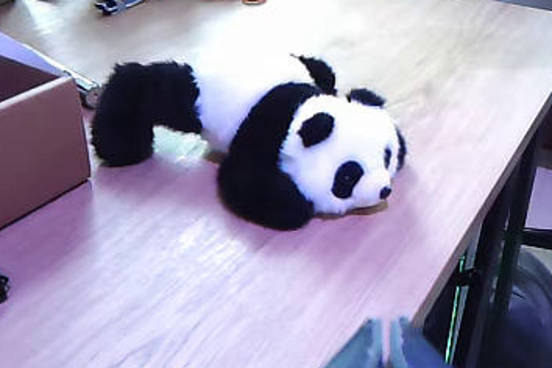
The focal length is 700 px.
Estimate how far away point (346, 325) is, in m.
0.33
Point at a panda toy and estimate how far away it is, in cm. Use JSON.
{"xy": [307, 150], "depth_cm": 39.4}
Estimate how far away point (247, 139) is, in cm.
40.8
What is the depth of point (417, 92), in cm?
55.1
